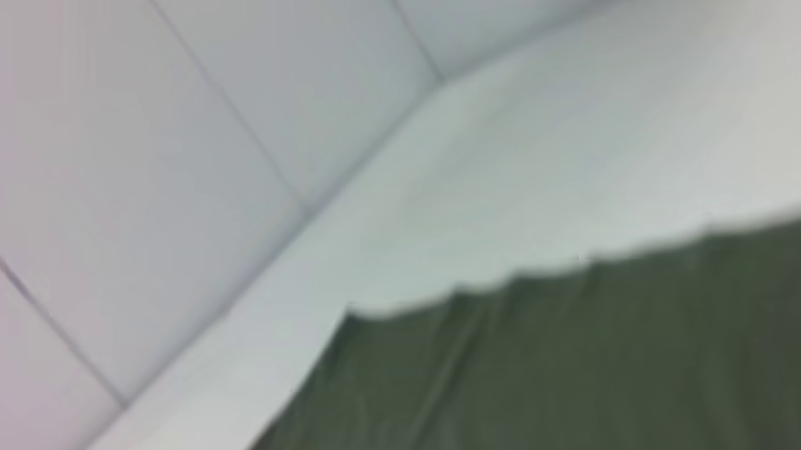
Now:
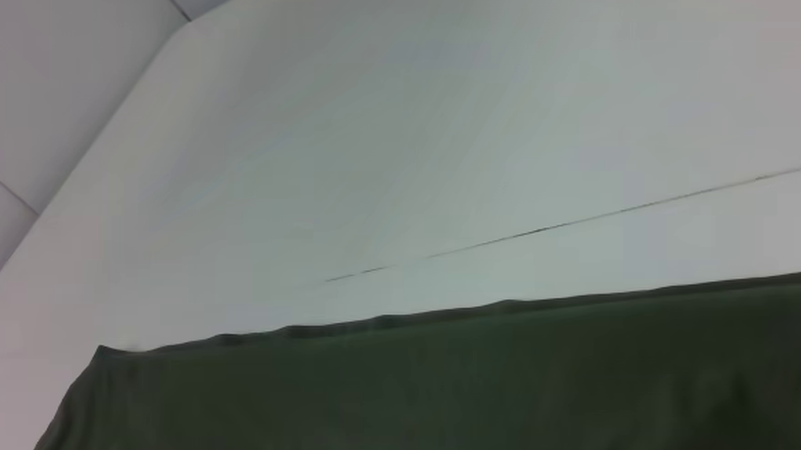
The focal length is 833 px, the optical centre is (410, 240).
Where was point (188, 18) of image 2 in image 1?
[443, 81]
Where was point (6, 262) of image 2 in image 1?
[286, 248]
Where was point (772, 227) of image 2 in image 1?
out of view
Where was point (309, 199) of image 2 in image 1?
[545, 178]
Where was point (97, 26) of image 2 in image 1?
[376, 82]
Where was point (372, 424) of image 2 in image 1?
[588, 287]
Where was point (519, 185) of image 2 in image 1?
[719, 147]
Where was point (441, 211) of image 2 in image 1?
[654, 170]
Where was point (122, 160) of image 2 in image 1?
[386, 176]
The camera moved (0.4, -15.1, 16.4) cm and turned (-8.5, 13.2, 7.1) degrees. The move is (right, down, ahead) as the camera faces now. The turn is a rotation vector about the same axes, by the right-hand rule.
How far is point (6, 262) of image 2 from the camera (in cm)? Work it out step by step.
In image 1: (286, 248)
Lens distortion: small
Without the rotation = (286, 248) rotated by (8.5, -13.2, -7.1) degrees = (71, 149)
Parallax in y = 149 − 262 = -113 px
Pixels from centre = 149 − 240 = -91 px
Depth = (focal length × move down − pixels from centre × move ahead) ÷ parallax = (833 × (-15.1) − (-91) × 16.4) ÷ (-113) = (-12578.3 − (-1492.4)) ÷ (-113) = -11085.9 ÷ (-113) = 98.1 cm
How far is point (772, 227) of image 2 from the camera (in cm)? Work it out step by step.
In image 1: out of view, so can't triangulate
Depth ≈ 35.4 cm
